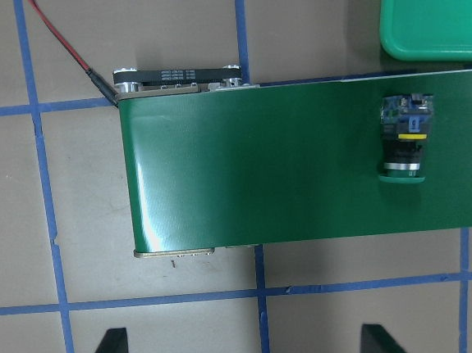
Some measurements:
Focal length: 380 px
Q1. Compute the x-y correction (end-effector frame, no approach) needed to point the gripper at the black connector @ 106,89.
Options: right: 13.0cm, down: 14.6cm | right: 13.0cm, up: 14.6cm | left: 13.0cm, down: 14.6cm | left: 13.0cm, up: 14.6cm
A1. left: 13.0cm, up: 14.6cm

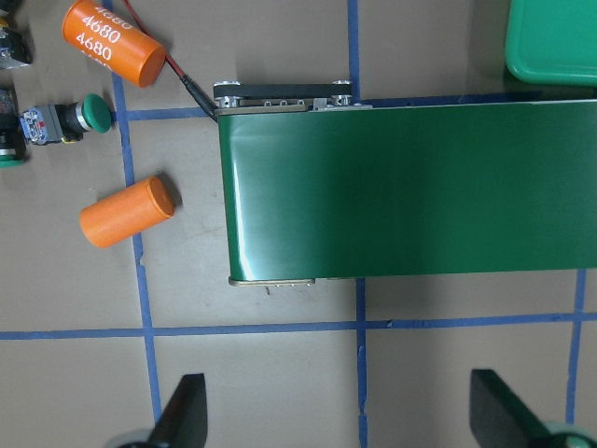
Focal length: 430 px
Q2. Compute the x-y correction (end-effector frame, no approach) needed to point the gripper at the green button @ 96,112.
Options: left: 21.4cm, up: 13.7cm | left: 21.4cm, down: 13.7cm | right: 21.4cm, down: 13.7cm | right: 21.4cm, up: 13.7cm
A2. left: 21.4cm, up: 13.7cm

